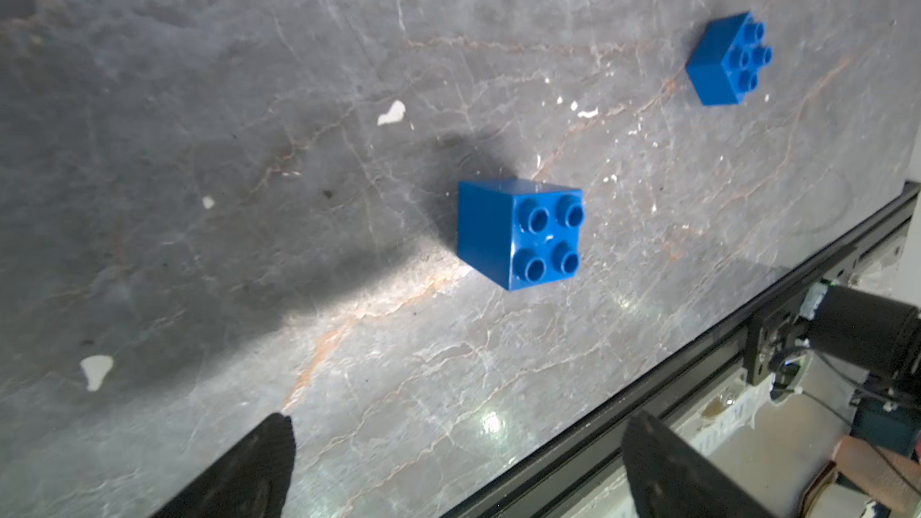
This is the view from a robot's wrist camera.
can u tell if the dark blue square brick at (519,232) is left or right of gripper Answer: Right
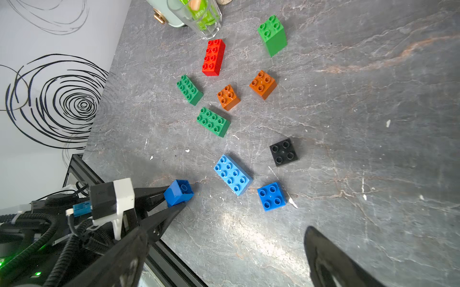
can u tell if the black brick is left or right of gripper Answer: Right
